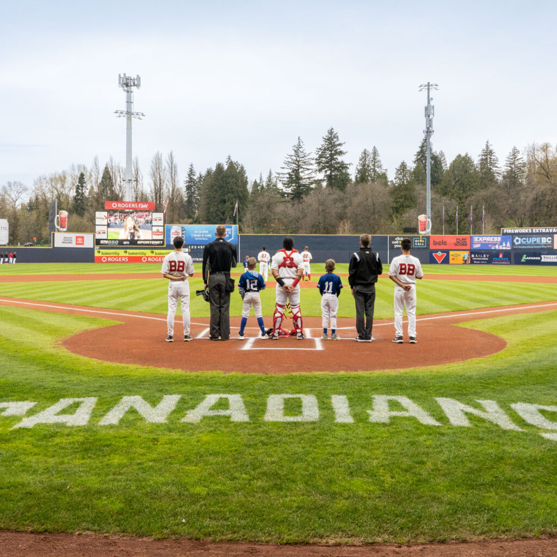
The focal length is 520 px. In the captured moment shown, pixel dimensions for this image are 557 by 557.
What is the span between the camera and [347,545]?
3293 mm

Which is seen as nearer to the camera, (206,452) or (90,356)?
(206,452)

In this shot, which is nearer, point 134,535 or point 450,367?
point 134,535

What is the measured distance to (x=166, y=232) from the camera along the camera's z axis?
50.4 m

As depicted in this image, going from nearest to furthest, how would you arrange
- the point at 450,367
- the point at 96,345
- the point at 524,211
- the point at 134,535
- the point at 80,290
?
the point at 134,535, the point at 450,367, the point at 96,345, the point at 80,290, the point at 524,211

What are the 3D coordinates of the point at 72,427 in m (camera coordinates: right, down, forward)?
(-2.03, 1.47, 5.14)

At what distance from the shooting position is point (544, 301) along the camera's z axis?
57.0ft

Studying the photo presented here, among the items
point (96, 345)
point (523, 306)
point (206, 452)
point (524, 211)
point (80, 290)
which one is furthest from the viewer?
point (524, 211)

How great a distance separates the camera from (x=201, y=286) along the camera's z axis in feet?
75.9

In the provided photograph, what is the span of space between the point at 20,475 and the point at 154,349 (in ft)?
16.9

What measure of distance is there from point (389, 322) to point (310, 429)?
832 cm

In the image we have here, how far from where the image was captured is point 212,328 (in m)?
10.1

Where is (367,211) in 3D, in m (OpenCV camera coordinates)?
(13.15, -9.79, 76.56)

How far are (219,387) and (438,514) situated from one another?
140 inches

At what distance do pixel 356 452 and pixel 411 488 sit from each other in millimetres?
696

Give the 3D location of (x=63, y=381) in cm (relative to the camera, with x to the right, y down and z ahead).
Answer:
(-288, 137, 697)

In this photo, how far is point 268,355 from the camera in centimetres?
862

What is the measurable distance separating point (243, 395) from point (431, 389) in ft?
7.80

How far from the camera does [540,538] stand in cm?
334

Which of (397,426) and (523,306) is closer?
(397,426)

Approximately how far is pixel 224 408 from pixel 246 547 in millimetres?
2543

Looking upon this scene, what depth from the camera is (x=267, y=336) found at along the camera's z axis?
10250mm

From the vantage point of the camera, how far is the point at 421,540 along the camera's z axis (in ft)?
10.9
